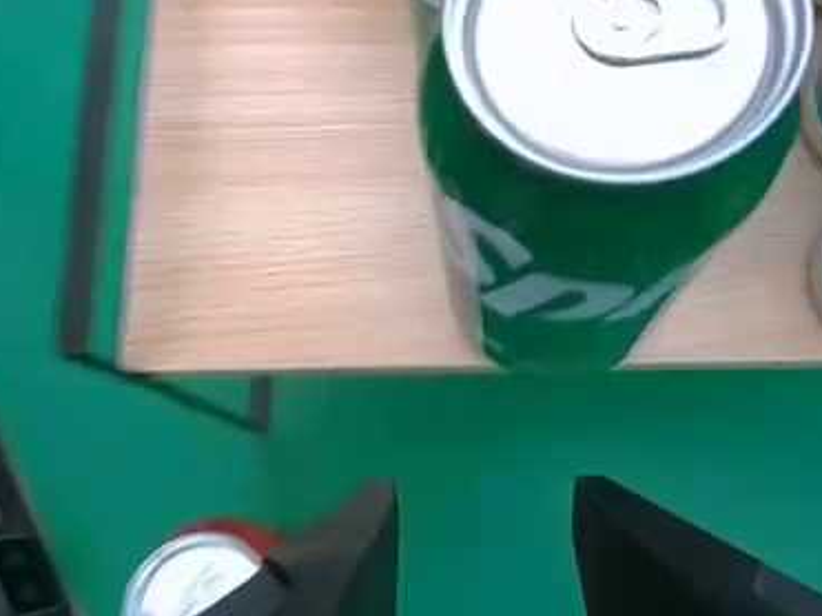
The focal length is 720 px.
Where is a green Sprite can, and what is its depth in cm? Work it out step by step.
Location: (610, 87)
Endpoints: (433, 176), (774, 176)
Span in the image = 774 − 433 = 341 px
Real span ≈ 5.7 cm
Depth = focal length × real span / span in the image = 720 × 5.7 / 341 = 12.0 cm
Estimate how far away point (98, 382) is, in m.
0.399
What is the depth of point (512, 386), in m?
0.376
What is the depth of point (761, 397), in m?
0.361
